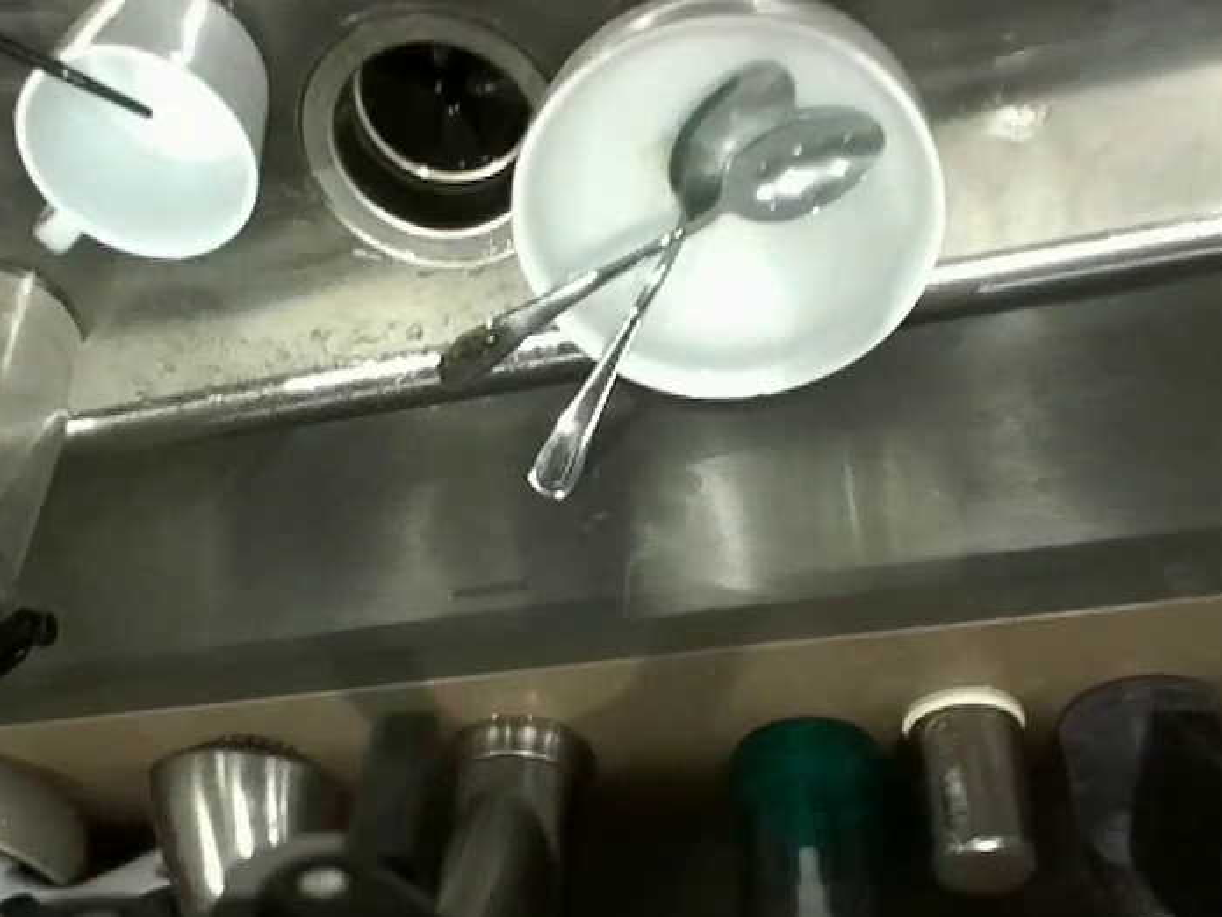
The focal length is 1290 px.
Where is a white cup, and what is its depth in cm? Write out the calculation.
Location: (179, 194)
Edges: (14, 129), (262, 129)
Size in pixels = 262 - 14 = 248 px
True size ≈ 8.6 cm
Depth = focal length * true size / size in pixels = 1290 * 8.6 / 248 = 44.7 cm
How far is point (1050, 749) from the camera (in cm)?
52.6
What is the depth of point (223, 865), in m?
0.57
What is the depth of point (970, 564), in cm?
49.7
